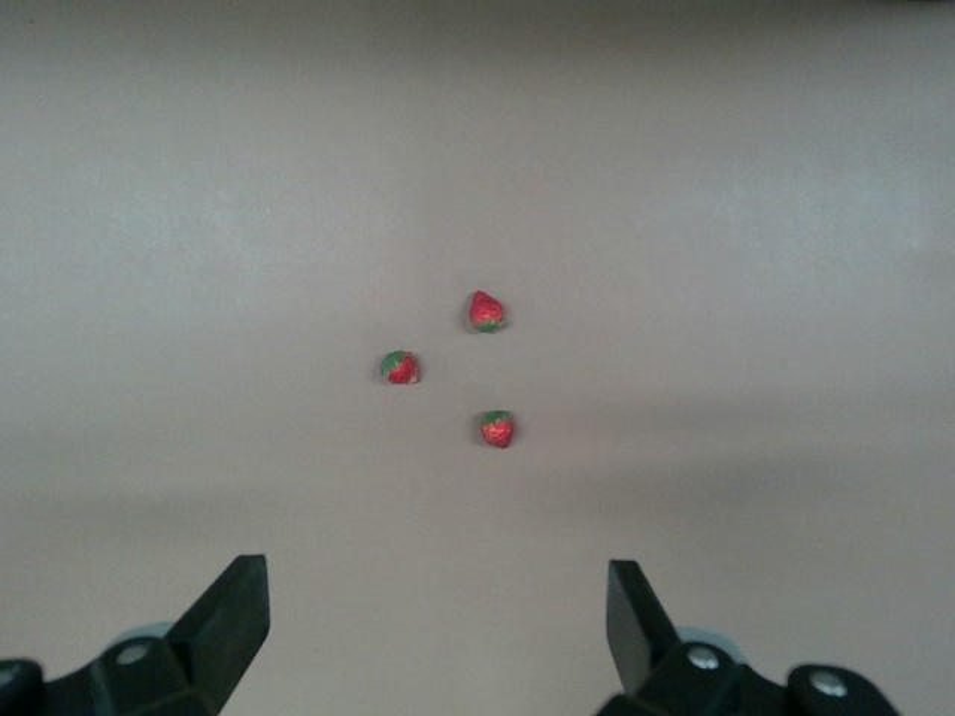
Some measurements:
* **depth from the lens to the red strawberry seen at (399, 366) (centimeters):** 53.6
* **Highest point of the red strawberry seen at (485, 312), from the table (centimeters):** 2.5
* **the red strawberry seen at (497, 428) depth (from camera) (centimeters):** 54.0
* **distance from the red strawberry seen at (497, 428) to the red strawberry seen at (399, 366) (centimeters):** 10.9
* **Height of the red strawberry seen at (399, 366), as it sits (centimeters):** 2.5
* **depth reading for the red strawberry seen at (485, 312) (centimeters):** 53.2
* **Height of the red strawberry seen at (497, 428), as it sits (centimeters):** 3.0
